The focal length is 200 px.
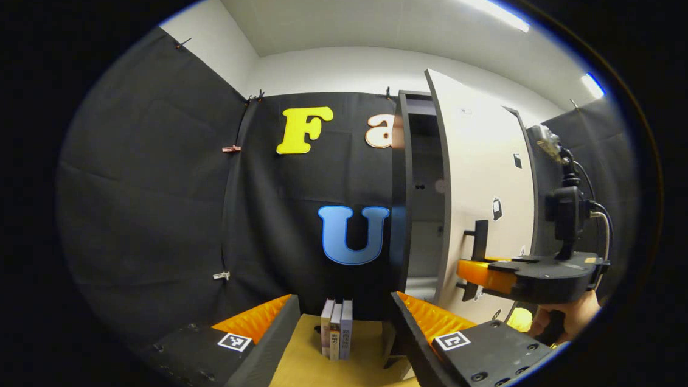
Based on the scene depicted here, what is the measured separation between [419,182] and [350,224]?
0.363 meters

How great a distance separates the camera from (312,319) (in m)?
0.762

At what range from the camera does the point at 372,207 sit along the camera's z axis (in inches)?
33.63

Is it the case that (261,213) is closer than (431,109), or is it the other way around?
(431,109)

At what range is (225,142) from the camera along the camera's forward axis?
2.777ft

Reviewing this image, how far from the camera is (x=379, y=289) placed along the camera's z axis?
0.789 m

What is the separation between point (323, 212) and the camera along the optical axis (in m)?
0.870

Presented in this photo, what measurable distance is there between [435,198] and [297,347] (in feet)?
2.814

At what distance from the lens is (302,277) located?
0.832m

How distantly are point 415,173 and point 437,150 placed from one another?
151 mm

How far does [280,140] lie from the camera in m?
0.951

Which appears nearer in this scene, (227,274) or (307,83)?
(227,274)

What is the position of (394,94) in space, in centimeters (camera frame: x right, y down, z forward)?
(29.0, -65.3, 96.7)

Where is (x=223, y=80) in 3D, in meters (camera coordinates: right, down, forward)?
(-0.641, -0.707, 0.728)

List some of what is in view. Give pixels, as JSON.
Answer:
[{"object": "yellow-brown table", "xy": [314, 378]}]

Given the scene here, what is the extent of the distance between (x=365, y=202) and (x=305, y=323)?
2.364 feet

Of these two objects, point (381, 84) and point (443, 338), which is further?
point (381, 84)

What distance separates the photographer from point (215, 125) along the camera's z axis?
0.751m
